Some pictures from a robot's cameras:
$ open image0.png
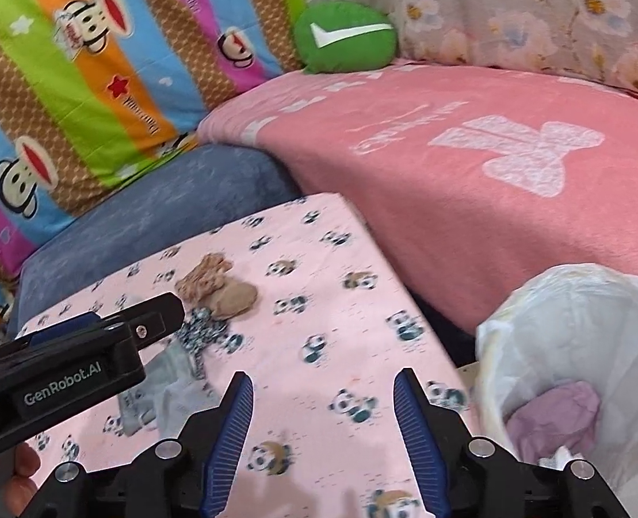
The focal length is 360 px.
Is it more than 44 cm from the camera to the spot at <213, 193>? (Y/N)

Y.

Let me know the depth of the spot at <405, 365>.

The spot at <405, 365> sits about 27.3 cm away.

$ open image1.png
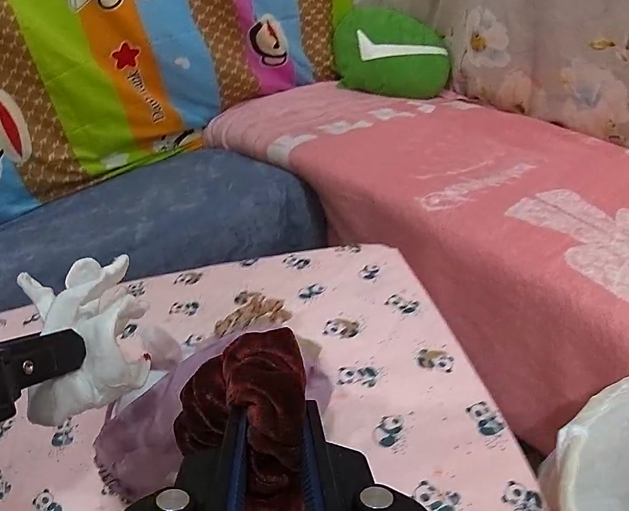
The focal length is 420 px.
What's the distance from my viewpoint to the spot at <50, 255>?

Somewhere near 62.0 cm.

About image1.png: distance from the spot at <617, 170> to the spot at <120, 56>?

It's about 105.7 cm.

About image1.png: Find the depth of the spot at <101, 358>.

It's roughly 15.9 cm from the lens.

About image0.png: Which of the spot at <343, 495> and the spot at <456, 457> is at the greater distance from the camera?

The spot at <343, 495> lies farther out.

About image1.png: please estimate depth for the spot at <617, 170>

66.8 cm or so.

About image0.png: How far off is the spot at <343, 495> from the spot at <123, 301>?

Estimated: 40.4 cm.

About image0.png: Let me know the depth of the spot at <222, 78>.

The depth is 98.7 cm.

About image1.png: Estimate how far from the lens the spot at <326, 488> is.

Roughly 7.6 cm from the viewpoint.

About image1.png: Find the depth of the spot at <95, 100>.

Maybe 81.1 cm.

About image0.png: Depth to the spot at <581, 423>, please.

That's 29.2 cm.

